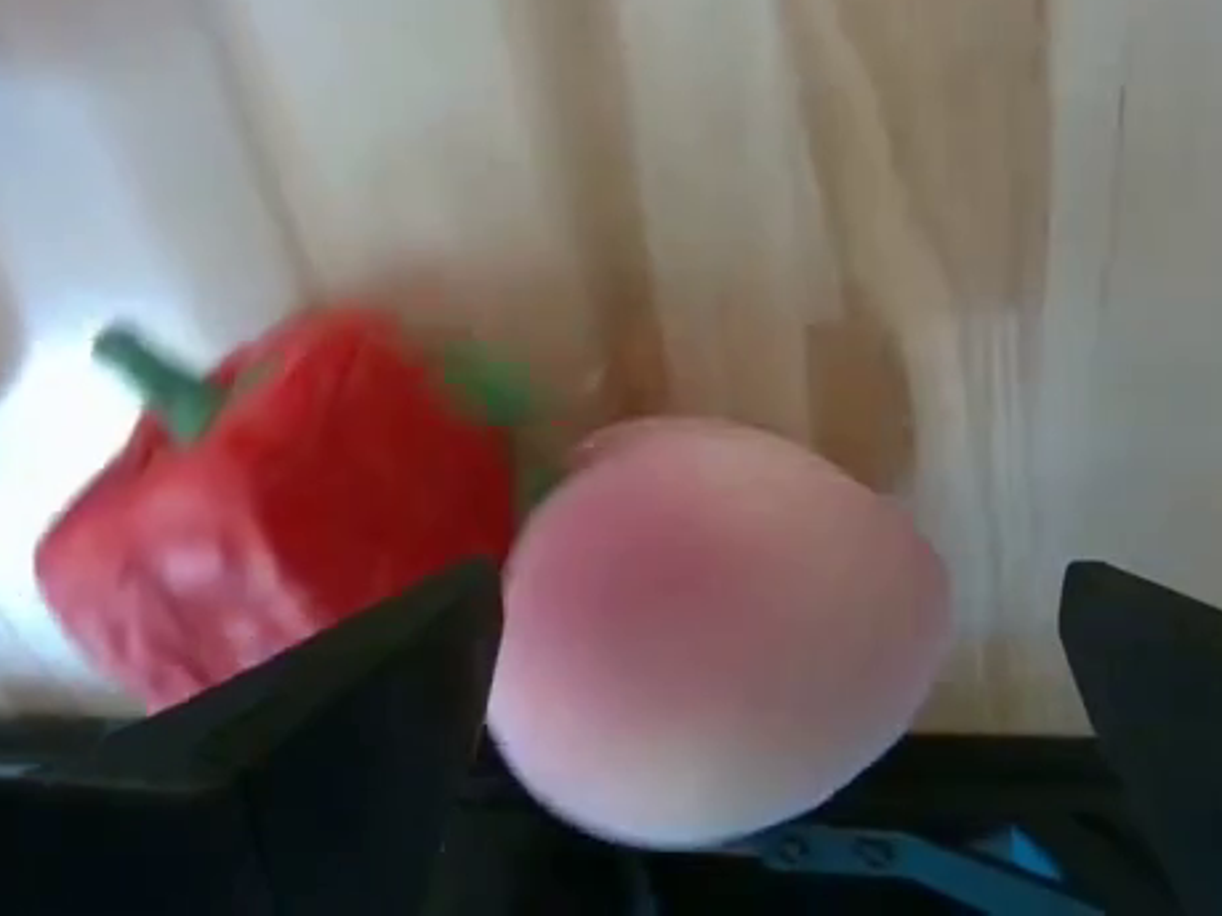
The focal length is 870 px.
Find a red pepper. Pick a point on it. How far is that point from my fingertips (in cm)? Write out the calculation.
Where the fingertips would meet: pixel (787, 597), depth: about 11.0 cm
Red pepper: pixel (275, 501), depth: about 17.1 cm
Ahead = object depth - fingertip depth = 17.1 - 11.0 = 6.1 cm
Right of the fingertips: about -9.6 cm
Down from the fingertips: about -0.8 cm
Total distance = sqrt(ahead^2 + right^2 + down^2) = sqrt(6.1^2 + (-9.6)^2 + (-0.8)^2) = 11.4 cm
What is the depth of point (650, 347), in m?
0.207
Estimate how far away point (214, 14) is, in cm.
17.7
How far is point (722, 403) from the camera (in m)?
0.213
